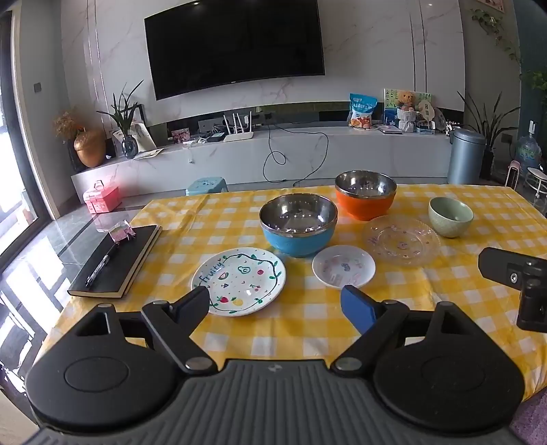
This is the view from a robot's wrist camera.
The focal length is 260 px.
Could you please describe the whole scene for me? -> Several plates and round, open containers are arranged on a yellowish tabletop, with a flat black item lying to the left. Behind the table are a light-coloured cabinet, a large black screen and some plants. Black parts of a gripper can be seen along the bottom of the view.
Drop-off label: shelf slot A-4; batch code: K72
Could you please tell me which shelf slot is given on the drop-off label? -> Shelf slot A-4
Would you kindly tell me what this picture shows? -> It shows a yellowish table holding plates and round containers in a room with a large black screen on the wall.
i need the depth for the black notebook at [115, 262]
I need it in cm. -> 43.4 cm
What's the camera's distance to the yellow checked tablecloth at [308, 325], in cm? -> 31.8 cm
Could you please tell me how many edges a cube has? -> A cube has twelve edges.
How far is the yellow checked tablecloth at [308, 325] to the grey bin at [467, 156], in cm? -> 168.6 cm
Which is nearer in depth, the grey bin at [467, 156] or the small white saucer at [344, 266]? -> the small white saucer
